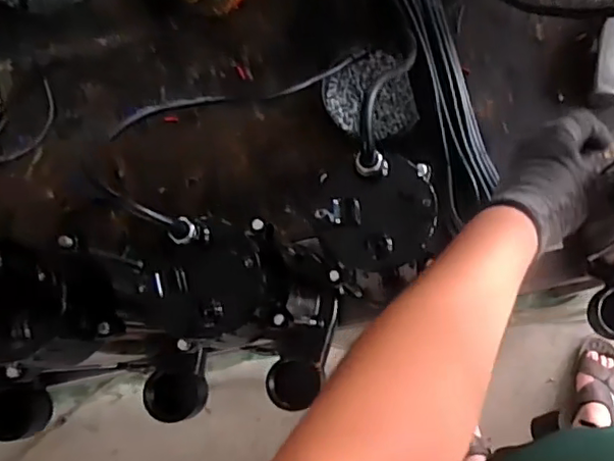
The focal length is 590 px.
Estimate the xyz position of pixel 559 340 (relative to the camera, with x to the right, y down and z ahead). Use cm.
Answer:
(58.8, 25.3, 127.9)

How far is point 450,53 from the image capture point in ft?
2.012

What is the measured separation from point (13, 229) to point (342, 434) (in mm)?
536

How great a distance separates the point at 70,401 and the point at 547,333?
1122 millimetres

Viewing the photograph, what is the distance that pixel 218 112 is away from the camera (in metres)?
0.706

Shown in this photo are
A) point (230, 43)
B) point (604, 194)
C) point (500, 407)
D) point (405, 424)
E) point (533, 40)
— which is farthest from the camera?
point (500, 407)

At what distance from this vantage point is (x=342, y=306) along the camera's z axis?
0.616 metres

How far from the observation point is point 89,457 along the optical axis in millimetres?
1396

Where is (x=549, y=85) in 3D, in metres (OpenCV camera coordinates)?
(0.272, -0.162, 0.642)

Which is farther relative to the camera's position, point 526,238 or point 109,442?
point 109,442

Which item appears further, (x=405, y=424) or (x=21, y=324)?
(x=21, y=324)

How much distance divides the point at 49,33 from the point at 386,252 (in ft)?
1.748

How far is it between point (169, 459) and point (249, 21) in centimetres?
105.7

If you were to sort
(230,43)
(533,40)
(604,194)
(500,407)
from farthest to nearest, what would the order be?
(500,407) → (230,43) → (533,40) → (604,194)

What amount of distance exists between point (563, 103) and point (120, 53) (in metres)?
0.499

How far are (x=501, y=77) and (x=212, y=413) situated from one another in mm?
1053

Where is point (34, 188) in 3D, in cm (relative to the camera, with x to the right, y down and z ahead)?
(-28.5, -4.0, 71.6)

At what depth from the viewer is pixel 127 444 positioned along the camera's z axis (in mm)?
1379

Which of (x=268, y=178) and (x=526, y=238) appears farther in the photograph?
(x=268, y=178)

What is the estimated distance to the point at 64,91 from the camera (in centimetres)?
73.3

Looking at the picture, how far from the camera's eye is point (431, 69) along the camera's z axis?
601mm

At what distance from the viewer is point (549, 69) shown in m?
0.644

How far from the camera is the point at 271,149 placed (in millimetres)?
685
